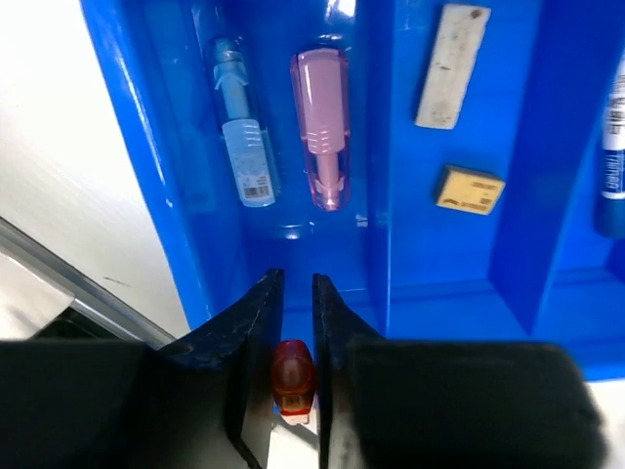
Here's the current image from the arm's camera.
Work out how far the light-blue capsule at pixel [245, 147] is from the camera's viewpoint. 19.1 cm
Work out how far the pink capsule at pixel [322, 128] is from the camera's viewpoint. 18.6 cm
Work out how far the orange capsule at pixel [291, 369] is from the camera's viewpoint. 10.6 cm
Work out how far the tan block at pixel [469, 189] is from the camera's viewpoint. 21.2 cm
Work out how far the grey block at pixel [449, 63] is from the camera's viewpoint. 17.6 cm
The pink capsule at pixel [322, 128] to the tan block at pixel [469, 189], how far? 9.0 cm
